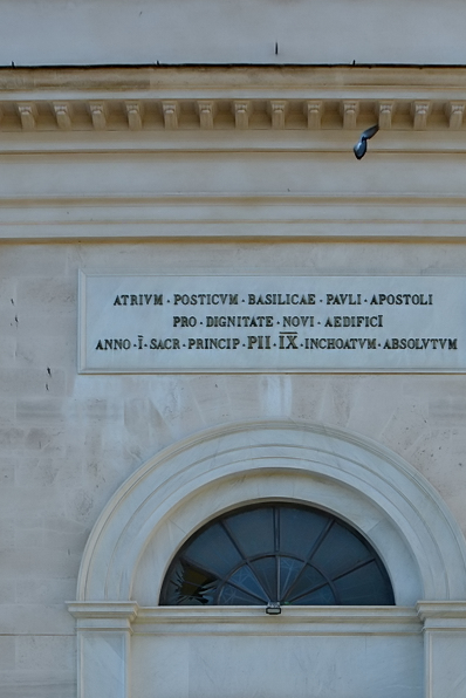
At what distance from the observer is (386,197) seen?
46.2ft

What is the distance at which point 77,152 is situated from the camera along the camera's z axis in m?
14.3

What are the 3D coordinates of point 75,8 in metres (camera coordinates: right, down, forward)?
(-1.75, -3.77, 14.81)

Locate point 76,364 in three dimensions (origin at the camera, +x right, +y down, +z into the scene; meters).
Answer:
(-1.69, 0.18, 14.02)

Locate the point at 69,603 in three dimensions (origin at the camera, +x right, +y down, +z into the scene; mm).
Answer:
(-1731, 2687, 13410)

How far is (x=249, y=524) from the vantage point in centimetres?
1401

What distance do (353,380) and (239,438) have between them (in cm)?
139

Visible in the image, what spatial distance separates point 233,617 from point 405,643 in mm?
1874

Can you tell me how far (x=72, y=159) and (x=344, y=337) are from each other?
3561 millimetres

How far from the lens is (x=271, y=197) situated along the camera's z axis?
1412cm

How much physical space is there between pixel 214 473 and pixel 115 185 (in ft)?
10.9

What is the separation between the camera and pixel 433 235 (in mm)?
14046

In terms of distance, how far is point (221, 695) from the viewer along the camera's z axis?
13413 millimetres

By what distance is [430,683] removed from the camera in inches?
516

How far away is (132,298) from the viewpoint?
14.1 metres

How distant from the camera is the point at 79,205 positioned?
1424cm

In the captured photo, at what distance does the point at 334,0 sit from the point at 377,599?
6689mm

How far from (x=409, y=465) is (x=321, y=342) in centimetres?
164
